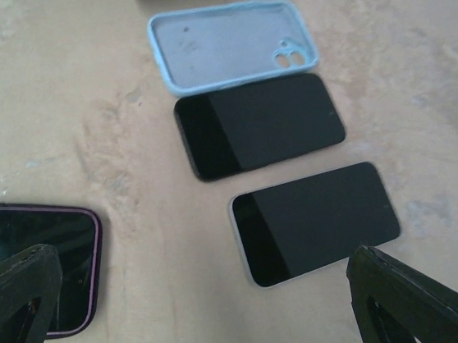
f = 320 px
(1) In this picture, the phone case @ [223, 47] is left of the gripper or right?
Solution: Right
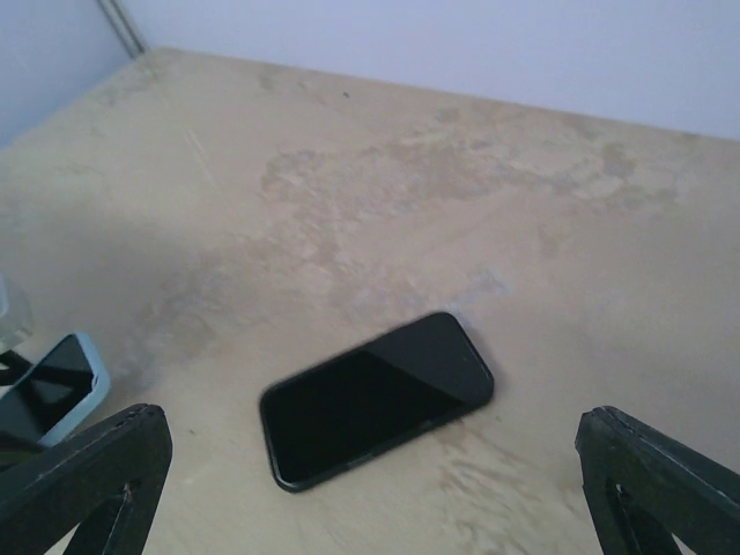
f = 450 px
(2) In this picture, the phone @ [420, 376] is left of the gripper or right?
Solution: Right
